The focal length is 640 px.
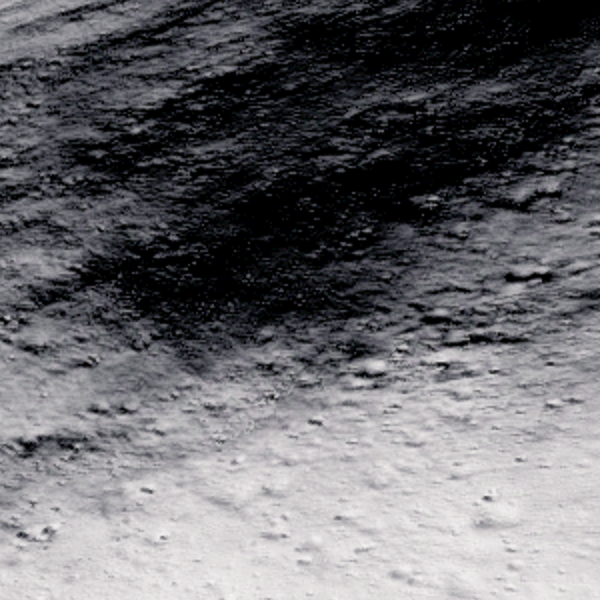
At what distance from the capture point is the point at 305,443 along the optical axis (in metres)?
29.0

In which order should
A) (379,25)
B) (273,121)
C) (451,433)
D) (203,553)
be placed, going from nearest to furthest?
(203,553)
(451,433)
(273,121)
(379,25)

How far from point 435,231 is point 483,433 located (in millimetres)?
15475

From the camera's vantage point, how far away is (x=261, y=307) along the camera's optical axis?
39.0 m

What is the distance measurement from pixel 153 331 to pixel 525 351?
2237cm

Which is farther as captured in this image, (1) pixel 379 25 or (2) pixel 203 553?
(1) pixel 379 25

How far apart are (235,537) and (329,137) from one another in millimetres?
32010

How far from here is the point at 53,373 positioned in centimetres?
3810

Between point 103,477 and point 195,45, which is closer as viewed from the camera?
point 103,477

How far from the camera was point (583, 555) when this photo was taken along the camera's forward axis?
58.9ft

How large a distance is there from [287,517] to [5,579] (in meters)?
12.2

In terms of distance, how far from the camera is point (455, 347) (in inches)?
1210

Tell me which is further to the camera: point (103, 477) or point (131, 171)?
point (131, 171)

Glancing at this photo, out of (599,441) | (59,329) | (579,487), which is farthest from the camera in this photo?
(59,329)

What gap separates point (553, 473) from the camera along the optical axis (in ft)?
71.5

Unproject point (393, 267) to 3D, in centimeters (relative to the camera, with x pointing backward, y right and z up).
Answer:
(-3692, 546, 175)

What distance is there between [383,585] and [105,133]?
49.3 meters

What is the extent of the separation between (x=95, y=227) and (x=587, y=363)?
35996mm

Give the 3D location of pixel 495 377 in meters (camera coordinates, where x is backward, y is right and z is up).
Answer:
(-27.93, 8.80, -3.53)

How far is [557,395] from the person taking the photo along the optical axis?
2529cm

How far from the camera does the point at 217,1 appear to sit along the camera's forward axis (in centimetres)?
7352

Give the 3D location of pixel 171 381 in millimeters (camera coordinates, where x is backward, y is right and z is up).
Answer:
(-36466, -7164, -4732)

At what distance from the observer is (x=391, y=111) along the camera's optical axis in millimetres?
47780
